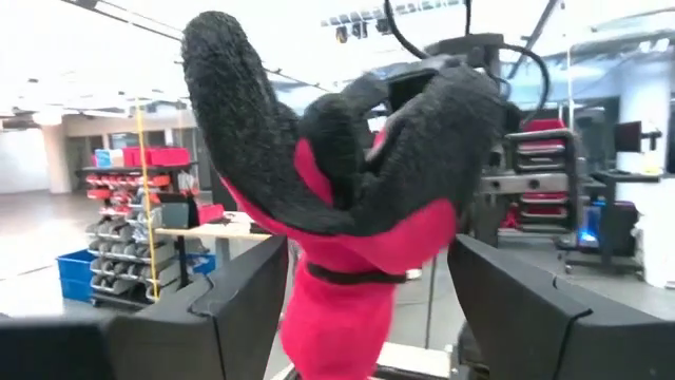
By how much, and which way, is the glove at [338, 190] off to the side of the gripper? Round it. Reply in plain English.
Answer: The TCP must translate sideways to align with the glove at [338, 190], by 1 centimetre left.
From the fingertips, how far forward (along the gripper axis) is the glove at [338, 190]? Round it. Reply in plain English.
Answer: Depth-wise, along the approach, the glove at [338, 190] lies in front of the fingers by 3 centimetres.
